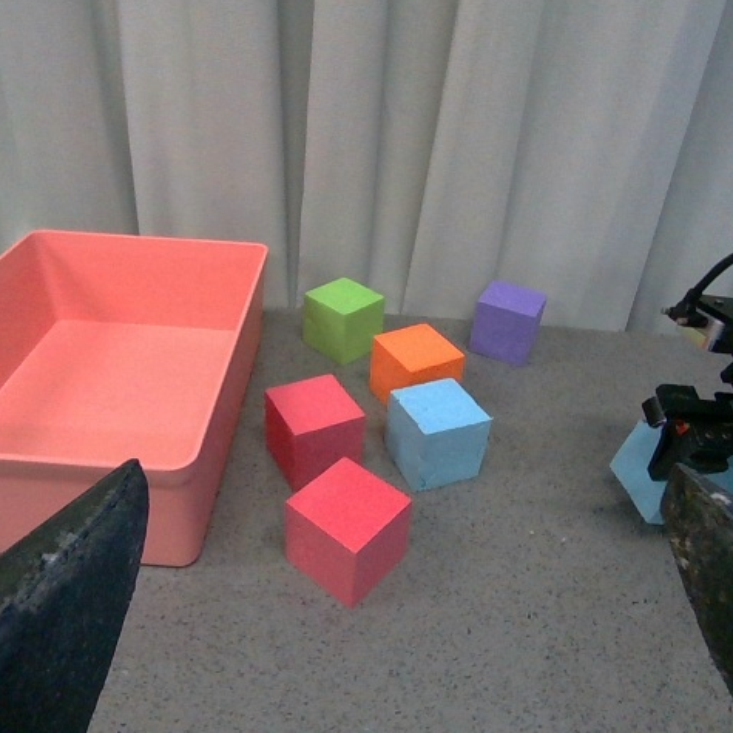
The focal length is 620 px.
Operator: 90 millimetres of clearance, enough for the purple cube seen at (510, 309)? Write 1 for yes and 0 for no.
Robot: 1
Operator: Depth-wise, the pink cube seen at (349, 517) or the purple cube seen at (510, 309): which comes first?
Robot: the pink cube
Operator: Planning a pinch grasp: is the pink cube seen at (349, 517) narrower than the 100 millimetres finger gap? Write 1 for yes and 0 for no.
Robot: 1
